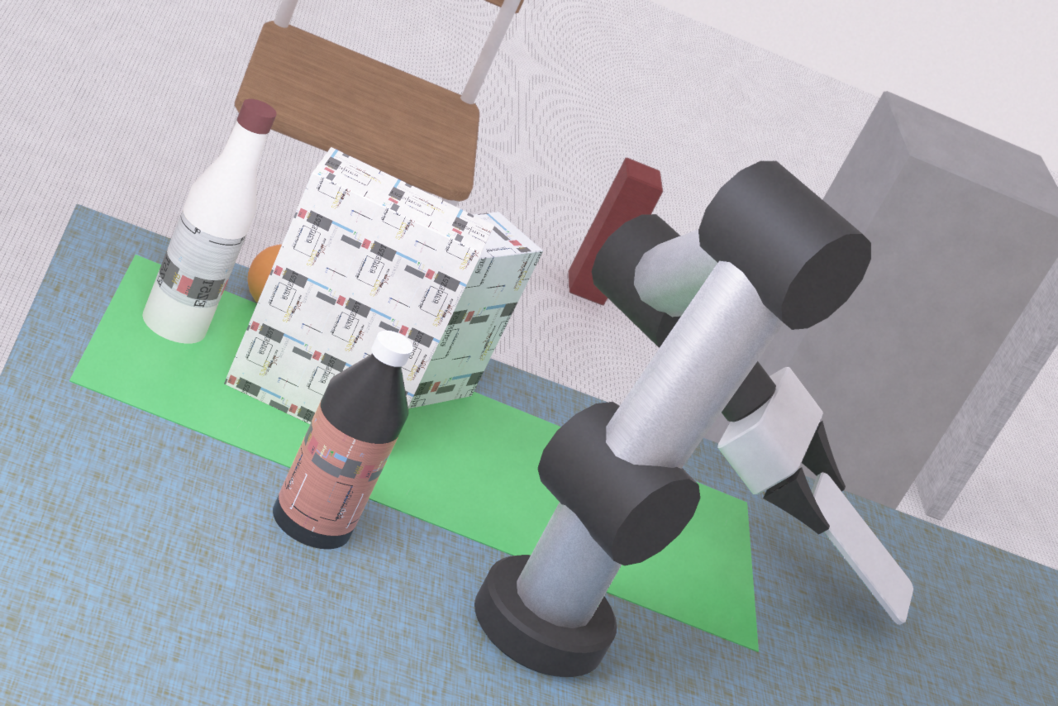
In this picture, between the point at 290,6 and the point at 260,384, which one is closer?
the point at 260,384

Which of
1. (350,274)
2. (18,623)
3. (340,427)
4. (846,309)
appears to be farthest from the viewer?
(846,309)

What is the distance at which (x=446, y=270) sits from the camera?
167.1 cm

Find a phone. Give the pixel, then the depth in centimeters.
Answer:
[863,550], 185.7 centimeters

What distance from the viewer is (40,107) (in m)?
4.060

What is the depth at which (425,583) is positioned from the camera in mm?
1638

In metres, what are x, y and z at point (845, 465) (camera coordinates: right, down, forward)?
(0.510, 0.180, 3.185)

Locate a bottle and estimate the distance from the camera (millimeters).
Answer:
(210,233), 1724 millimeters

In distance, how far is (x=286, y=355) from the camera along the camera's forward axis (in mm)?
1732

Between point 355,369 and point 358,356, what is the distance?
6.22 inches

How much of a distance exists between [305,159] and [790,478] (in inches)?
107.14

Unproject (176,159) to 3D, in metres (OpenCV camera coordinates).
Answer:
(-0.733, -0.401, 4.115)

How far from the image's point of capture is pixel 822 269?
145.6 centimetres

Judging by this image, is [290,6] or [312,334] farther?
[290,6]

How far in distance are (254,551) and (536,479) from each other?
0.349 metres

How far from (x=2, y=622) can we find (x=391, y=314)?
0.454m

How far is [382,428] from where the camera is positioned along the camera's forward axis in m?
1.561

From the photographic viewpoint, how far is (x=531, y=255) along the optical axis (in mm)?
1828

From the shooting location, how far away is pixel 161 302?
1.765 metres
